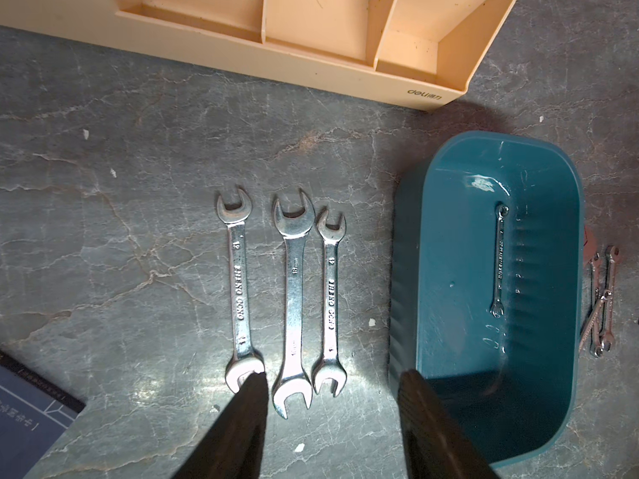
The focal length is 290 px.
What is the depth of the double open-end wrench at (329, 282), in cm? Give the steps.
Actual size ~ 12.4 cm
Edge pixels: (329, 227), (329, 380)
Apparent size = 380 - 227 = 153 px
Depth = focal length * actual size / apparent size = 290 * 12.4 / 153 = 23.5 cm
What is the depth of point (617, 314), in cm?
36.9
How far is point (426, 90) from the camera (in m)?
0.23
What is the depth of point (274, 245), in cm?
23.7
